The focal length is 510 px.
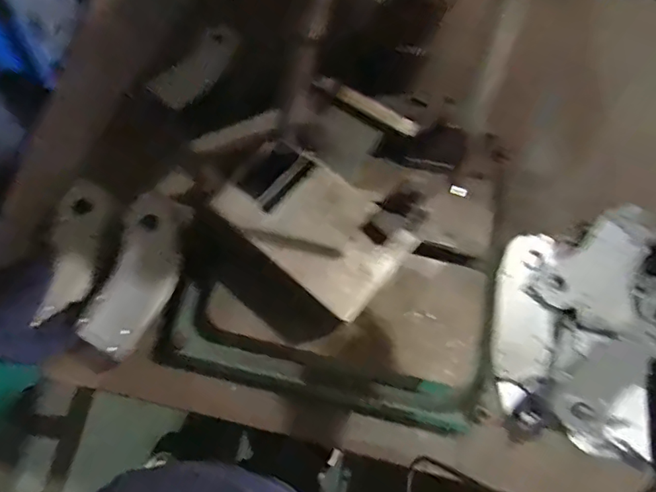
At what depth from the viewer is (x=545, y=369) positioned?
0.654 meters

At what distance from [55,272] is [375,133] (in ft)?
1.334

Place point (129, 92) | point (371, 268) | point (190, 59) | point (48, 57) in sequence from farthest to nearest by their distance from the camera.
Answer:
point (48, 57) > point (190, 59) > point (129, 92) > point (371, 268)

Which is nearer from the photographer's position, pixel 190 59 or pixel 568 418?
pixel 568 418

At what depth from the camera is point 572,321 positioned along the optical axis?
2.209 feet

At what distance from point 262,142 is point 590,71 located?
0.540 m

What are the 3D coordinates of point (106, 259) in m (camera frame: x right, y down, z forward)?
(-0.256, 0.016, 0.555)

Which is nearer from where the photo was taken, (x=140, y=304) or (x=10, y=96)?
(x=140, y=304)

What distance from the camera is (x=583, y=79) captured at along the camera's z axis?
32.07 inches

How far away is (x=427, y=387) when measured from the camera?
579 mm

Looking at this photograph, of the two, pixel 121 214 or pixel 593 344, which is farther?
pixel 593 344

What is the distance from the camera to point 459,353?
58.6cm

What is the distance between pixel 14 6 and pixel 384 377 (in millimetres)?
808

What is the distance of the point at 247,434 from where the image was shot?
121.0cm

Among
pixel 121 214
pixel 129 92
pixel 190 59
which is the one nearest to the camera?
pixel 121 214

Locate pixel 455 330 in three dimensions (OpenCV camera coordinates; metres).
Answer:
(0.137, 0.095, 0.591)

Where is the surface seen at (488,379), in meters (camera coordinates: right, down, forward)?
(0.177, 0.153, 0.609)

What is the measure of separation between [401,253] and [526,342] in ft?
0.838

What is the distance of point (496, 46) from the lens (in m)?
0.316

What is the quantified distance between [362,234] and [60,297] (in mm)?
337

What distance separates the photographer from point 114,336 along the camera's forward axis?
1.710 ft

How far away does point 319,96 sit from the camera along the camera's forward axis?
60.4cm

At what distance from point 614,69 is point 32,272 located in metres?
0.822
